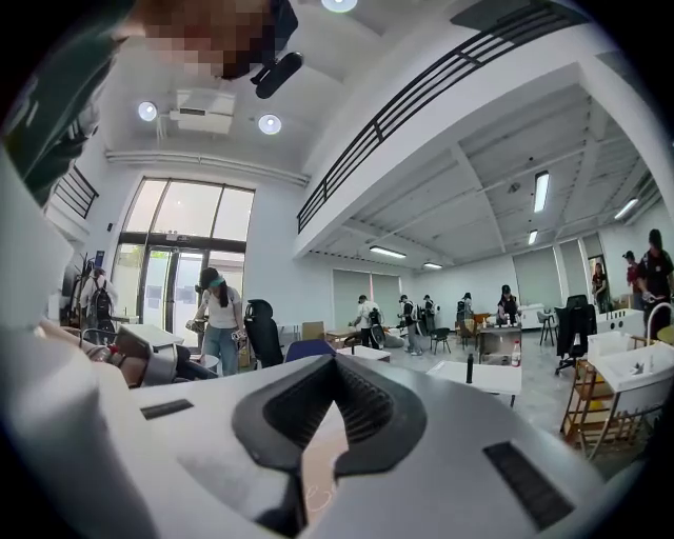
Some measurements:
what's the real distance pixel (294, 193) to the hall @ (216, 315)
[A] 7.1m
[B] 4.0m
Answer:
[B]
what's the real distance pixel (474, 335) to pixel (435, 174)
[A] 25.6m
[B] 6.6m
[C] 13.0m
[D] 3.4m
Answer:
[D]
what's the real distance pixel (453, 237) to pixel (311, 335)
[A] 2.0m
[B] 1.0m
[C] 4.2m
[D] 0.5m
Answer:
[C]
